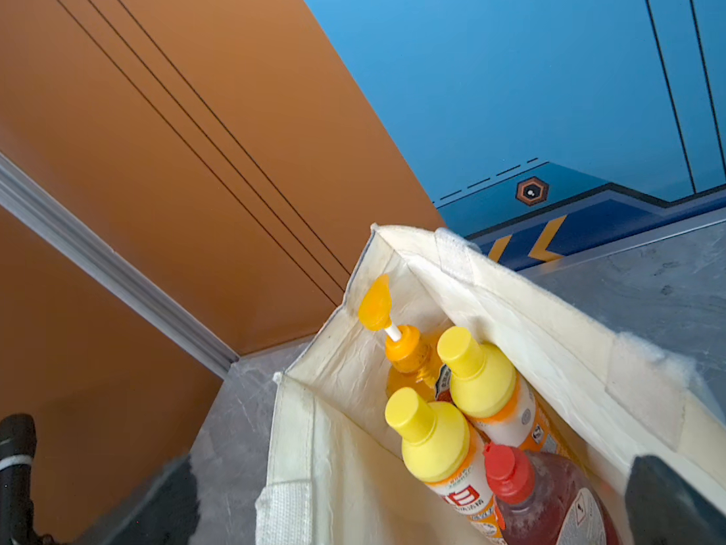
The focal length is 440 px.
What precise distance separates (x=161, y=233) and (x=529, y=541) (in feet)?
2.441

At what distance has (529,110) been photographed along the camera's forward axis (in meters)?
0.514

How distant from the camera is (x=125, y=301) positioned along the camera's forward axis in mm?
920

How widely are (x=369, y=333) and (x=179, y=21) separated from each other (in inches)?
17.17

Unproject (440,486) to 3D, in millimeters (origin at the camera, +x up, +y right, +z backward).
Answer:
(-143, 58, -331)

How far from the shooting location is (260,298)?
2.940ft

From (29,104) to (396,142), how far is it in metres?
0.551

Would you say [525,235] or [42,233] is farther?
[42,233]

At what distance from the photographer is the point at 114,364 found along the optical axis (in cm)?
87.7

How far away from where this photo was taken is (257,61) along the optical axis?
0.557 metres

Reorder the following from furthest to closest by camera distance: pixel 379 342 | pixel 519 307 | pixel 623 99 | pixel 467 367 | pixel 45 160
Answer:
pixel 45 160 > pixel 623 99 > pixel 379 342 > pixel 467 367 > pixel 519 307

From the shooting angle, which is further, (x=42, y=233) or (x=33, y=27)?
(x=42, y=233)

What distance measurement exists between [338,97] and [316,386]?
351mm

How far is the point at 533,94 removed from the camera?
50.0cm

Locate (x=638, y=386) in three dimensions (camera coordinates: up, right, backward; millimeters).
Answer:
(-46, 122, -187)

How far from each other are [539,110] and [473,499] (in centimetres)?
40.6

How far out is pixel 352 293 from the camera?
38.6cm

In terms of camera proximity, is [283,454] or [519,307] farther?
[283,454]

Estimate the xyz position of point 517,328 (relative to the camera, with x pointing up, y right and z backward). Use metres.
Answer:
(-0.034, 0.103, -0.286)

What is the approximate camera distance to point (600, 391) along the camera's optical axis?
8.57 inches

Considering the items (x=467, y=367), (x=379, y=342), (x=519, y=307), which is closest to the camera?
(x=519, y=307)

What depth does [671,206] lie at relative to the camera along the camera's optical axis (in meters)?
0.551

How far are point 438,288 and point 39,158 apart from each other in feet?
2.396
